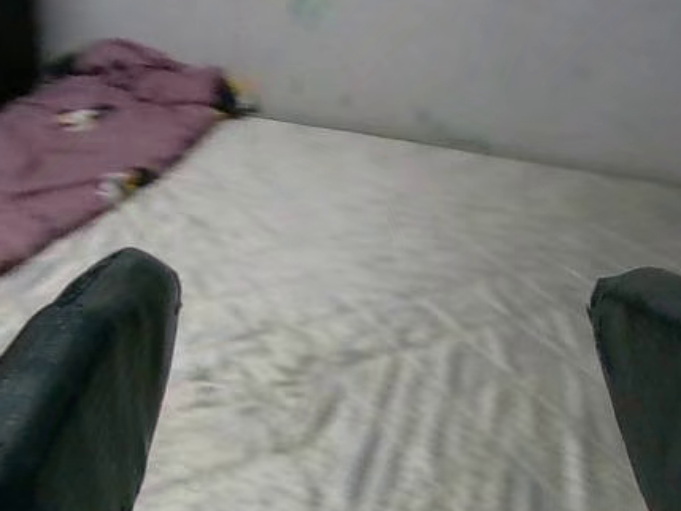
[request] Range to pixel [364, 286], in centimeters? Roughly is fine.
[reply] Around 92 cm
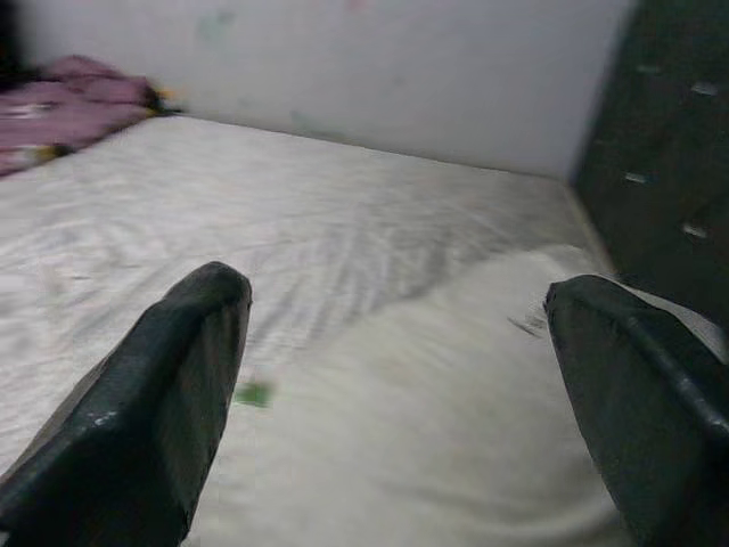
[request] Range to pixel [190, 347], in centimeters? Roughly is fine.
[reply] Around 7 cm
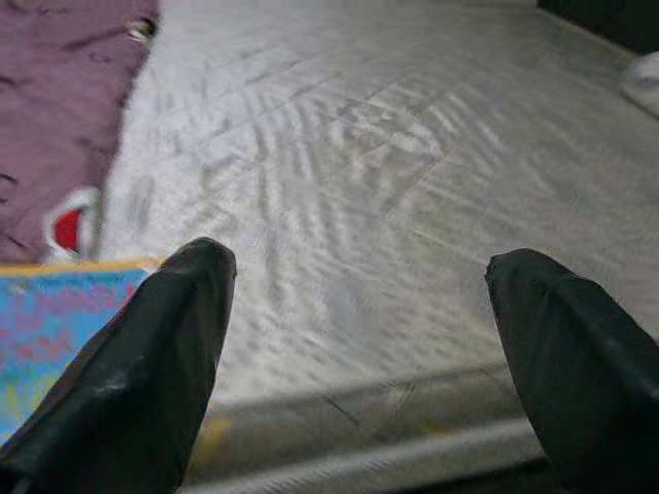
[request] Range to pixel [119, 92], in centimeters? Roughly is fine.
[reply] Around 65 cm
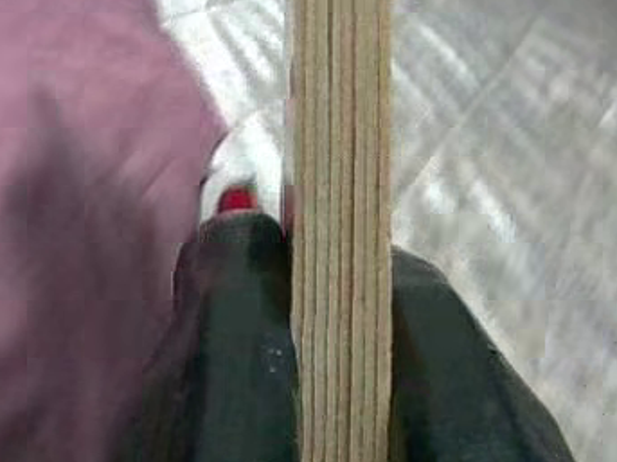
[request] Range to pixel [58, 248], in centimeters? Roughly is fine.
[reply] Around 16 cm
